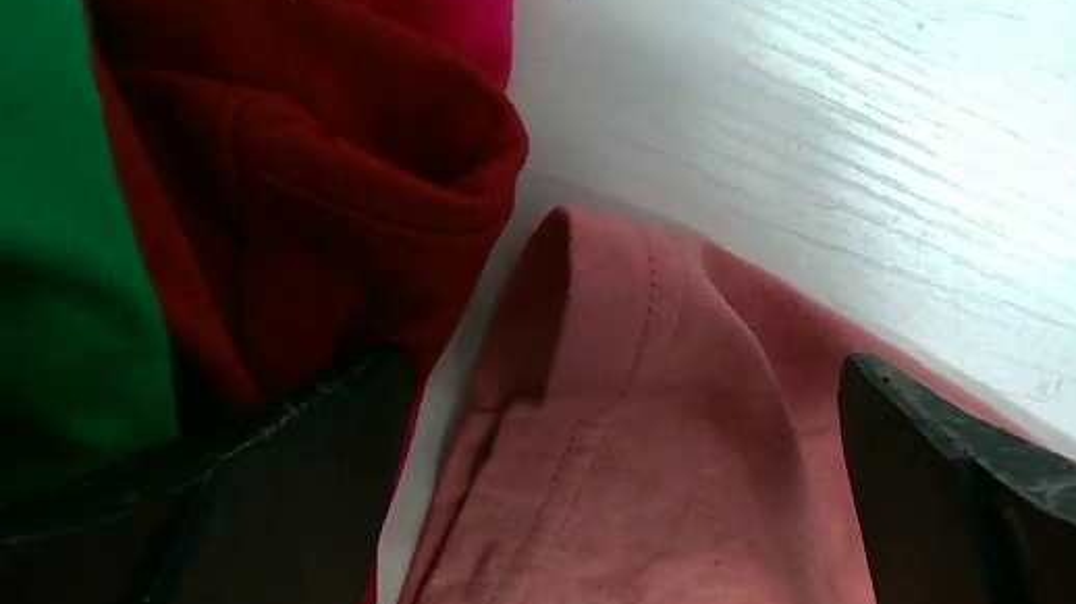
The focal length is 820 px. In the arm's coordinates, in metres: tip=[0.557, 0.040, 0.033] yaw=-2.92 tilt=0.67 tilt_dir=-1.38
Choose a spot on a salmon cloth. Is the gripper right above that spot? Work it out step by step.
Salmon cloth: pixel (644, 559)
Where the gripper would land: (620, 357)
Gap right in the image: about 0.005 m
Gap up in the image: about -0.048 m
Image right, in the arm's axes = (cos(yaw), sin(yaw)) = (cos(-2.92), sin(-2.92)) = (-0.976, -0.220)
Image up, in the arm's axes = (-sin(yaw), cos(yaw)) = (0.220, -0.976)
Move = gap right * image right + gap up * image up = 0.005 * (-0.976, -0.220) + (-0.048) * (0.220, -0.976) = (-0.015, 0.046) m
Target = tip + move = (0.557, 0.040) + (-0.015, 0.046) = (0.542, 0.086) m
Length of the move = sqrt((-0.015)^2 + 0.046^2) = 0.048 m
Lined up (within 0.02 m)? 0.048 >= 0.02, so no
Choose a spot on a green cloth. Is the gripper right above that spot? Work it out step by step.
Green cloth: pixel (50, 229)
Where the gripper would land: (620, 357)
Gap right in the image: about -0.051 m
Gap up in the image: about 0.036 m
Image right, in the arm's axes = (cos(yaw), sin(yaw)) = (cos(-2.92), sin(-2.92)) = (-0.976, -0.220)
Image up, in the arm's axes = (-sin(yaw), cos(yaw)) = (0.220, -0.976)
Move = gap right * image right + gap up * image up = -0.051 * (-0.976, -0.220) + 0.036 * (0.220, -0.976) = (0.058, -0.024) m
Target = tip + move = (0.557, 0.040) + (0.058, -0.024) = (0.615, 0.016) m
Length of the move = sqrt(0.058^2 + (-0.024)^2) = 0.063 m
Lined up (within 0.02 m)? 0.063 >= 0.02, so no
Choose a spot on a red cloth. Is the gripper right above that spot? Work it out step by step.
Red cloth: pixel (293, 148)
Where the gripper would land: (620, 357)
Gap right in the image: about -0.042 m
Gap up in the image: about 0.042 m
Image right, in the arm's axes = (cos(yaw), sin(yaw)) = (cos(-2.92), sin(-2.92)) = (-0.976, -0.220)
Image up, in the arm's axes = (-sin(yaw), cos(yaw)) = (0.220, -0.976)
Move = gap right * image right + gap up * image up = -0.042 * (-0.976, -0.220) + 0.042 * (0.220, -0.976) = (0.050, -0.032) m
Target = tip + move = (0.557, 0.040) + (0.050, -0.032) = (0.607, 0.008) m
Length of the move = sqrt(0.050^2 + (-0.032)^2) = 0.059 m
Lined up (within 0.02 m)? 0.059 >= 0.02, so no
